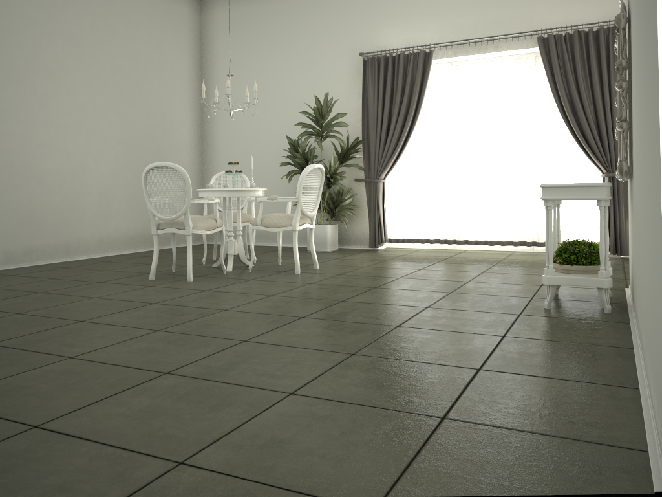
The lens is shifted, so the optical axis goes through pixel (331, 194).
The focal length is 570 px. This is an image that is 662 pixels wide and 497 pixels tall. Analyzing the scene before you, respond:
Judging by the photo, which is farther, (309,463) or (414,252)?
(414,252)

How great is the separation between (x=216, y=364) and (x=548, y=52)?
5695 millimetres

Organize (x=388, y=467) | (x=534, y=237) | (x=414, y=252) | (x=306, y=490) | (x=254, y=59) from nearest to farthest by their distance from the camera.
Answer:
(x=306, y=490) → (x=388, y=467) → (x=534, y=237) → (x=414, y=252) → (x=254, y=59)

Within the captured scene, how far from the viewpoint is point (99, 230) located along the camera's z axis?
730 cm

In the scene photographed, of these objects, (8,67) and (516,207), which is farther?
(516,207)

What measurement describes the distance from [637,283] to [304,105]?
599 cm

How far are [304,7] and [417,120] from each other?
2511mm

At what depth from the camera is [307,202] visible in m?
5.61

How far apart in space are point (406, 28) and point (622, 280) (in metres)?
4.34

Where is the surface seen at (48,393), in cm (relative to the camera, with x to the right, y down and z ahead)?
(-109, 77, 221)

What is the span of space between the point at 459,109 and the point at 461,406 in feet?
18.6

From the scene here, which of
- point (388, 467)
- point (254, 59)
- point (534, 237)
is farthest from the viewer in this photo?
point (254, 59)

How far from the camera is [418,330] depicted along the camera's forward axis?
124 inches

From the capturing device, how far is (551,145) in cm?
677

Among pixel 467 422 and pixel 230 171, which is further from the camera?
pixel 230 171

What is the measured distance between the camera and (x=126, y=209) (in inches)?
304

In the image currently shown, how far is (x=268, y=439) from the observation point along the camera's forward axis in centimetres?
176

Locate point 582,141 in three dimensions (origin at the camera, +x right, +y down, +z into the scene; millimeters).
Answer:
(2823, -595, 6400)

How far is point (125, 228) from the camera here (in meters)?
7.69

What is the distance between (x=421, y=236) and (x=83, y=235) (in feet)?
14.0

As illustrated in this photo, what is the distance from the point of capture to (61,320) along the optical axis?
353cm

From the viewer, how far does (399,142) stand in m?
7.36

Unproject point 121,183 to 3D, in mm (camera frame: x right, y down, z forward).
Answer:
(-2805, -147, 7632)
